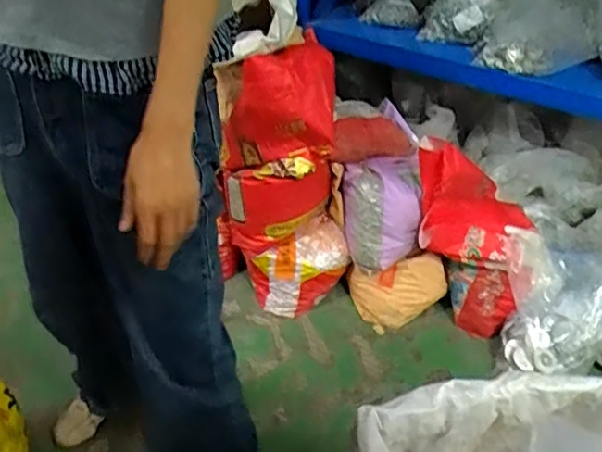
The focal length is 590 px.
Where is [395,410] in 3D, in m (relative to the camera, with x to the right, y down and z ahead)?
(0.109, 0.212, 0.673)

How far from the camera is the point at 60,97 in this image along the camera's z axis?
0.654 m

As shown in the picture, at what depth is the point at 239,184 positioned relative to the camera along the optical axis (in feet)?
4.612

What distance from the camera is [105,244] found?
2.397 ft

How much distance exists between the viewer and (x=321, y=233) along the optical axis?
151.6 centimetres

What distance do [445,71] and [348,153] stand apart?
37.3cm

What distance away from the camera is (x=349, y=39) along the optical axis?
5.338 feet

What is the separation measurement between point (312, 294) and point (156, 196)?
990 millimetres

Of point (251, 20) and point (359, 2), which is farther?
point (359, 2)

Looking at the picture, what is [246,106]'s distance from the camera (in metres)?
1.247

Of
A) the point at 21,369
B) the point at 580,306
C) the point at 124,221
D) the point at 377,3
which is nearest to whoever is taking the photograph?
the point at 124,221

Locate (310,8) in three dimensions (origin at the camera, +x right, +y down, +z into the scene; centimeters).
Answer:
(2.7, -59.8, 161.4)

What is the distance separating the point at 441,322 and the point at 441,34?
0.755 m

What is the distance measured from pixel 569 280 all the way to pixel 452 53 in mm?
650

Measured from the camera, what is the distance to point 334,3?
163.3 cm

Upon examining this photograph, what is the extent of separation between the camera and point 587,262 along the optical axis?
4.820 feet

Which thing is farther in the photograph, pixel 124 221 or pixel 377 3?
pixel 377 3

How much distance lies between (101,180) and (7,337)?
0.709 metres

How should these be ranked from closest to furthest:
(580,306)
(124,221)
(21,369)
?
1. (124,221)
2. (21,369)
3. (580,306)

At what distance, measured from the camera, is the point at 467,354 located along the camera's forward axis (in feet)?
4.858

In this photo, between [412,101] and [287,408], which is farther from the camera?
[412,101]

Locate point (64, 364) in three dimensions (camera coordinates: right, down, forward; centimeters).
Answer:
(-49.7, 29.1, 123.3)

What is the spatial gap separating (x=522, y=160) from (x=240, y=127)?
0.780 metres
